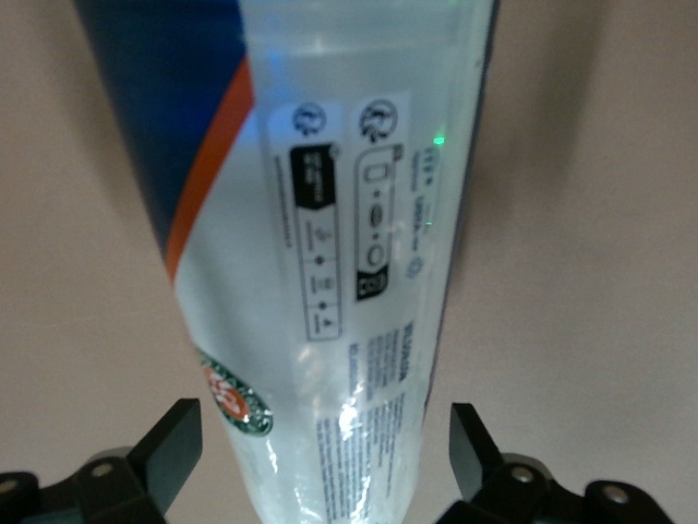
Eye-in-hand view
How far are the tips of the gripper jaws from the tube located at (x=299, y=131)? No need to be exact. roughly 13 centimetres
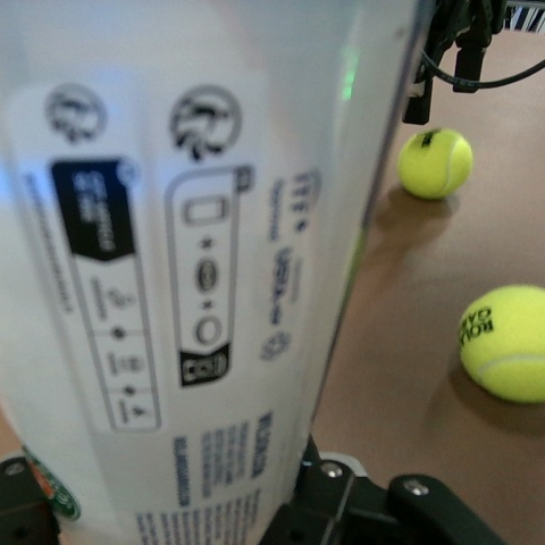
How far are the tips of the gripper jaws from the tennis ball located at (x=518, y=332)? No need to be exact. roughly 20 centimetres
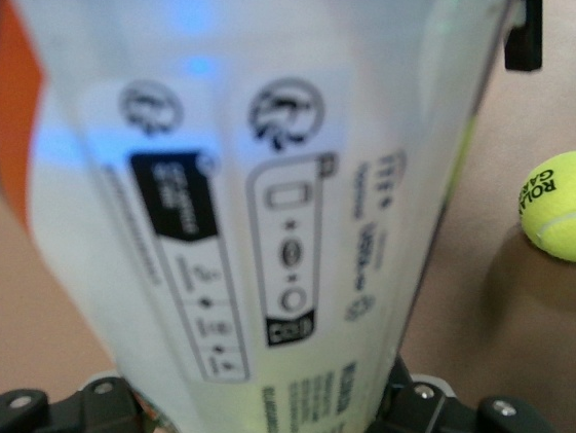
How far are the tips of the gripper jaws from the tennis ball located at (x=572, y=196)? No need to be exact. roughly 19 centimetres
